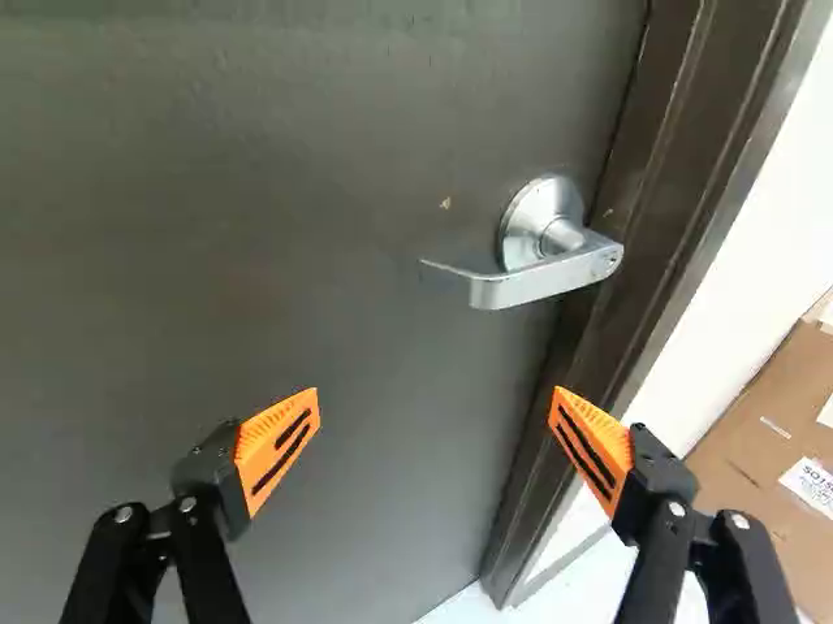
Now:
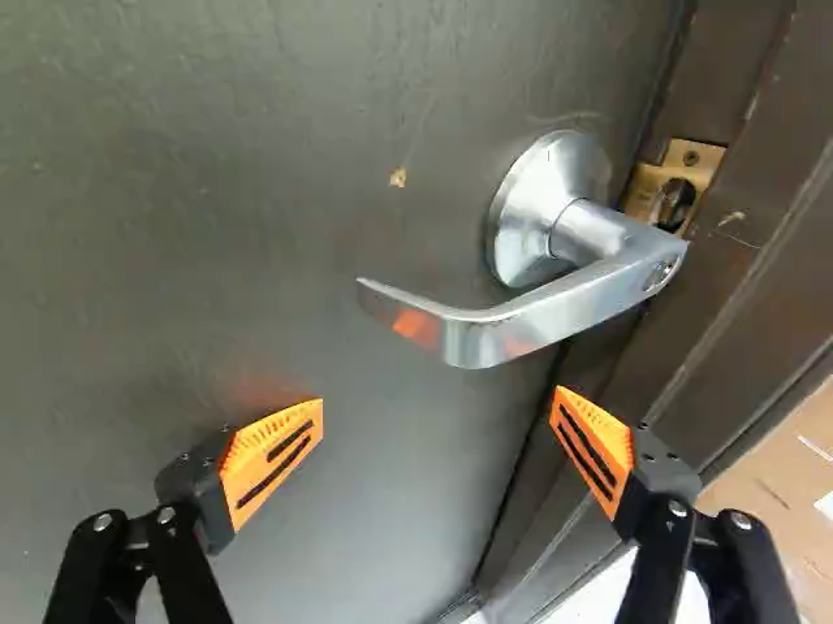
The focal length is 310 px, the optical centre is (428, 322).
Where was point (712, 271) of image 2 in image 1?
hidden
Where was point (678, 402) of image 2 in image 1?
[598, 334]
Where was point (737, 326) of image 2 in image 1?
[621, 277]
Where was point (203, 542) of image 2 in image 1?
on the gripper
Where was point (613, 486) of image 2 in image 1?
on the gripper
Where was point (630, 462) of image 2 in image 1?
on the gripper
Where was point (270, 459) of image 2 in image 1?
moved
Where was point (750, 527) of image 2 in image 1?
on the gripper
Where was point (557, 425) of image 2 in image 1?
on the gripper
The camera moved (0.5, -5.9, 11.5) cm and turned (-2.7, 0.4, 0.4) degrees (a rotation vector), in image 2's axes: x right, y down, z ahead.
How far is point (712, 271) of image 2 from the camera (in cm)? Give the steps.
Same point in image 1: hidden, so can't triangulate
Estimated depth ≈ 16.6 cm
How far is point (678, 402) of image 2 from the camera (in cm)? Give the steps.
Same point in image 1: (598, 334)
Lens distortion: small
Corrected for the turn = (598, 334) rotated by (2.7, -0.4, -0.4) degrees = (595, 318)
Parallax in y = 318 − 402 = -84 px
Pixels from centre = 318 − 322 = -4 px
Depth = (focal length × move down − pixels from centre × move ahead) / parallax = (310 × (-5.9) − (-4) × 11.5) / (-84) = (-1829 − (-46)) / (-84) = -1783 / (-84) = 21.2 cm
